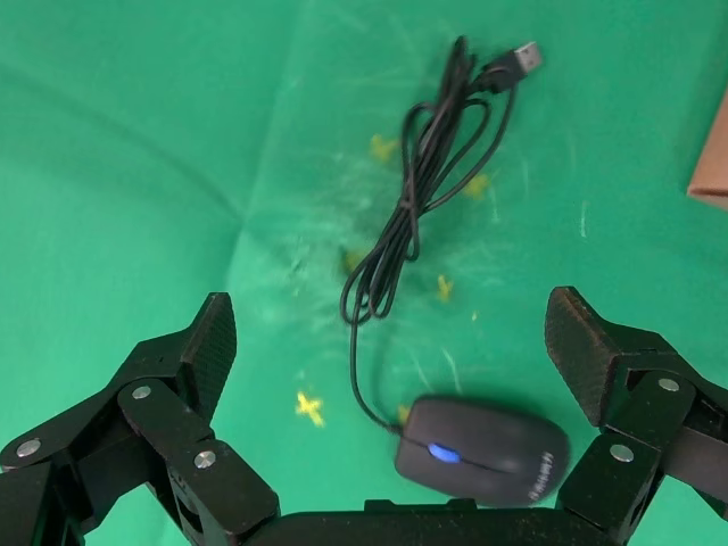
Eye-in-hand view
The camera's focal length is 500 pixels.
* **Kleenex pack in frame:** no
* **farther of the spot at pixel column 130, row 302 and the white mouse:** no white mouse in this image
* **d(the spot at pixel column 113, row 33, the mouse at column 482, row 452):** 29.7 centimetres
